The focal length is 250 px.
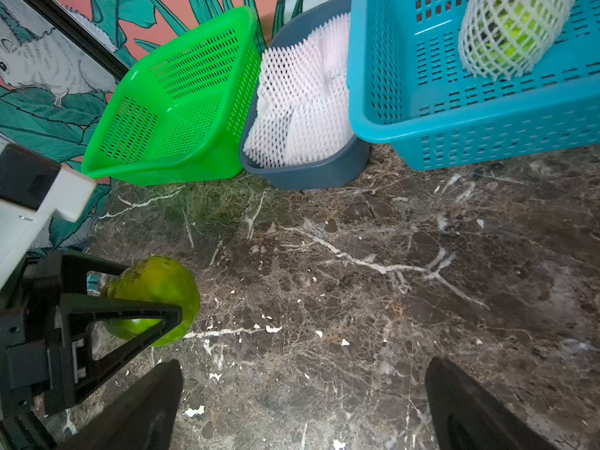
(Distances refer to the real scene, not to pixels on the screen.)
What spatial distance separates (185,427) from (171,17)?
66.4 centimetres

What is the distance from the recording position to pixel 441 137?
0.200 metres

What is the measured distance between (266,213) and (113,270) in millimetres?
184

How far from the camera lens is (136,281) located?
0.673ft

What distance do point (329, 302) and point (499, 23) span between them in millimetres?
279

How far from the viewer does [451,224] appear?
0.242m

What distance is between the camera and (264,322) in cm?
29.6

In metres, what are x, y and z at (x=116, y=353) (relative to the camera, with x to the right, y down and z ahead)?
(-0.133, 0.087, 0.180)

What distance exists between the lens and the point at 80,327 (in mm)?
159

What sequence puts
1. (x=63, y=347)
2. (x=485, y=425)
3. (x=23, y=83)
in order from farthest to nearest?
(x=23, y=83) → (x=63, y=347) → (x=485, y=425)

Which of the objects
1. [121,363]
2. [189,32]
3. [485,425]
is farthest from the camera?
[189,32]

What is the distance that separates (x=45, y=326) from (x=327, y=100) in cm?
31.2

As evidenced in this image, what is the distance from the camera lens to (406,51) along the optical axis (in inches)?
12.83

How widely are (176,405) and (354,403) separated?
0.186m

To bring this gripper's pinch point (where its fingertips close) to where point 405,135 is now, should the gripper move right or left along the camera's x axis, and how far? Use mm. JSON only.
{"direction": "right", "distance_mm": 74}

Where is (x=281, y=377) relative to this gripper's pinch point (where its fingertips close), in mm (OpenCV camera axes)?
(-19, 97, 170)

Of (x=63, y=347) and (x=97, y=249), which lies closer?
(x=63, y=347)

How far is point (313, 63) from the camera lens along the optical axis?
31.2 cm

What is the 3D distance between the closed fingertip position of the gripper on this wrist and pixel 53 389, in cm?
16.1

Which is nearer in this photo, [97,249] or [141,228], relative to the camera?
[141,228]

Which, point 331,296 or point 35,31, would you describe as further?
point 35,31

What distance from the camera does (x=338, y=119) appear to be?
28.3 centimetres

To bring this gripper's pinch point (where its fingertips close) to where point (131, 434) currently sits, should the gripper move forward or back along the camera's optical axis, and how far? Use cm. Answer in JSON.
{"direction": "back", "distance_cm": 2.6}

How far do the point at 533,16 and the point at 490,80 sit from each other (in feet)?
0.216

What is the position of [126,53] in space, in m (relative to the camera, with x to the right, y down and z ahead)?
(-0.420, -0.389, 0.620)

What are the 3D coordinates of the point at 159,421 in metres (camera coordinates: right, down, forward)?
(-0.046, 0.060, 0.081)

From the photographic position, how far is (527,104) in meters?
0.148
